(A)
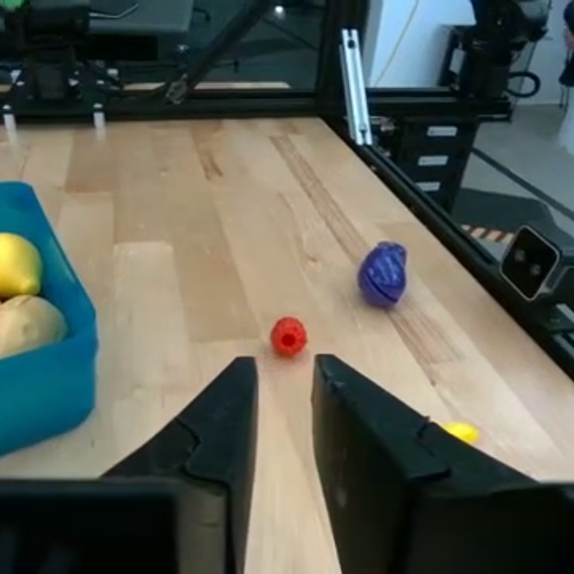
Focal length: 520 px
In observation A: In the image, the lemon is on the left.
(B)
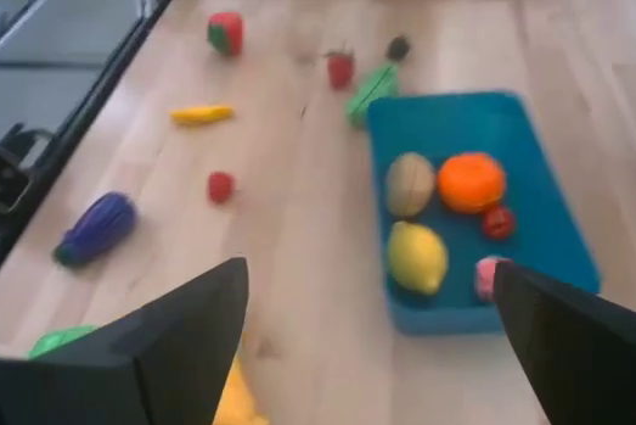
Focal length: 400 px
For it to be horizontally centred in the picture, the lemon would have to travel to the left.
